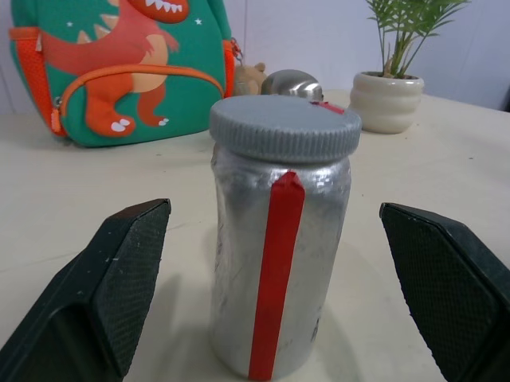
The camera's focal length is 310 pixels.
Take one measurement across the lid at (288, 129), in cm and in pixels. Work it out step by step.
Real size: about 4.3 cm
Edge pixels: (210, 122), (358, 136)
Size in the image = sqrt((358 - 210)^2 + (136 - 122)^2) = 149 px
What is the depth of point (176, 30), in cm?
39.5
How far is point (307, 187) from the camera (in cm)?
8.6
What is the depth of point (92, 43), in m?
0.354
